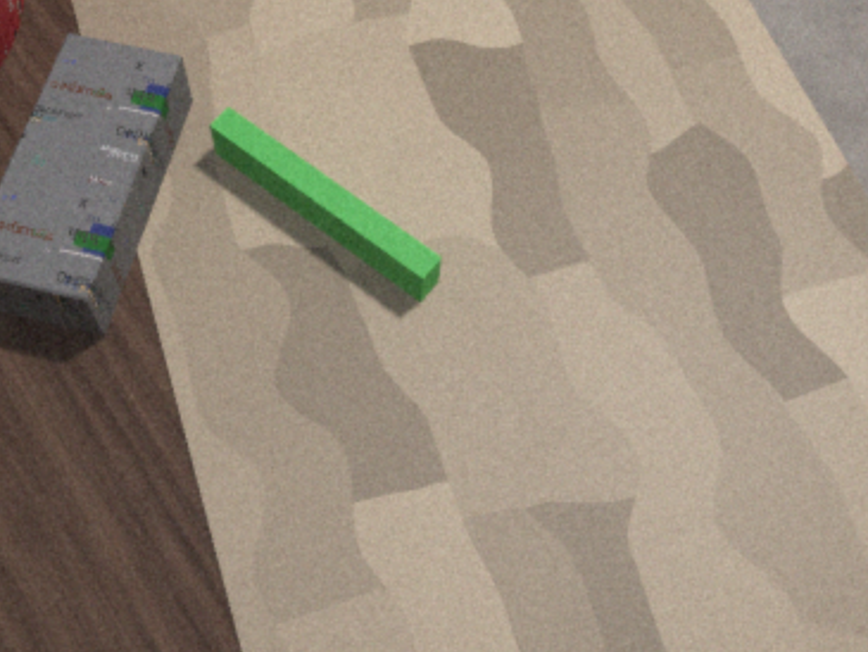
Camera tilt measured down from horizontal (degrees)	67
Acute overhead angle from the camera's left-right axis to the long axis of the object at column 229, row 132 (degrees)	38
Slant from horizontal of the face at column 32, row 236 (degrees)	0
